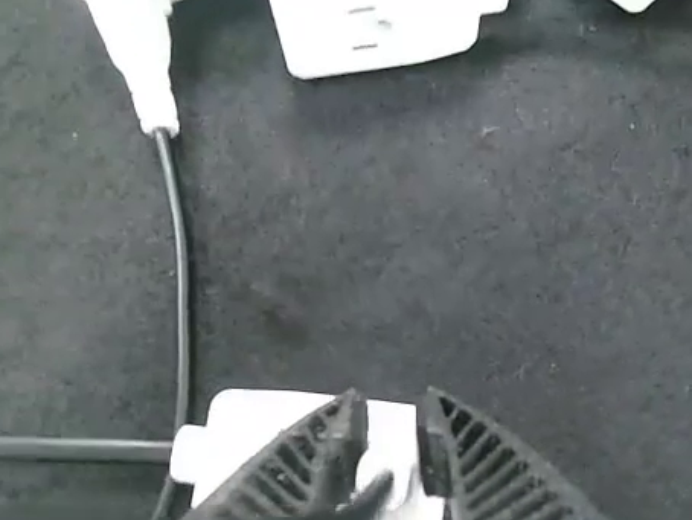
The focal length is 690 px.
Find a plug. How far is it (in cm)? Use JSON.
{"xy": [345, 20], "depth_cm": 16.0}
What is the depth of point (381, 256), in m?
0.165
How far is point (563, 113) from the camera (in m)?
0.176
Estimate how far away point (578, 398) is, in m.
0.158
